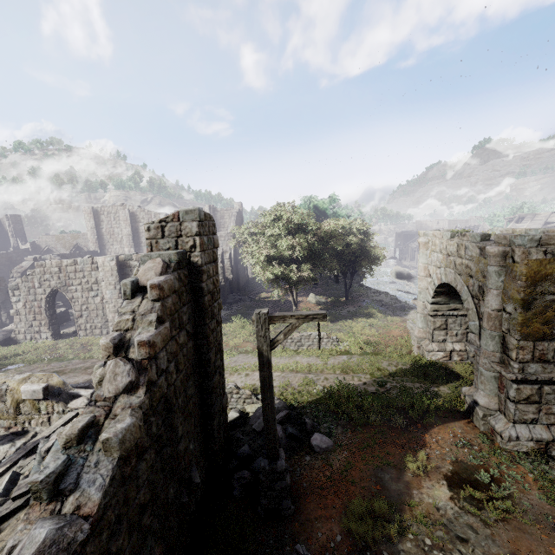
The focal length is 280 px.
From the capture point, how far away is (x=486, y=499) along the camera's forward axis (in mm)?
6301

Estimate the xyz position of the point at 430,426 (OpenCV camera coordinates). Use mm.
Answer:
(4869, 4731, 8828)

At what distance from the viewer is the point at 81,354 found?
1742 cm

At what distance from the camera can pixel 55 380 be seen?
8133 mm

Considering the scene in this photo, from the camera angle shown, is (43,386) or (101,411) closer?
(101,411)

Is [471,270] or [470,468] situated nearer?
[470,468]

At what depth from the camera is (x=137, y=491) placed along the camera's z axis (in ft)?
13.0

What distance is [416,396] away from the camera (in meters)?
9.71

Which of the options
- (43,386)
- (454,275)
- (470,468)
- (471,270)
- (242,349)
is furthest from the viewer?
(242,349)

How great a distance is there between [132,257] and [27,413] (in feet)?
42.5

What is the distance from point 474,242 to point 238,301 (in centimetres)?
2351

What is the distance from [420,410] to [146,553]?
8531 millimetres

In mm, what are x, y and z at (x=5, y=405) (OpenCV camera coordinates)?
(-7742, 3642, 7902)

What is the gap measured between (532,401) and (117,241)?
145ft

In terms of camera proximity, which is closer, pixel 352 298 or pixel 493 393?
pixel 493 393

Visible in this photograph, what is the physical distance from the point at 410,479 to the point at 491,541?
1.76m

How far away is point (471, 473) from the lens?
7027 millimetres

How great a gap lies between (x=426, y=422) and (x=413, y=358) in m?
4.57

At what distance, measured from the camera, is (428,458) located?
24.9 feet

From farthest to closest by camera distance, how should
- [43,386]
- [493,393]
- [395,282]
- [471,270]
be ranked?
[395,282], [471,270], [493,393], [43,386]

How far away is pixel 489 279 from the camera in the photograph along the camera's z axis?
8125mm

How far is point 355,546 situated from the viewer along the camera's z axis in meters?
5.58

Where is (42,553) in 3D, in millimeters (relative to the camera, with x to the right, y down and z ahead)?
(-2269, 2661, 2674)
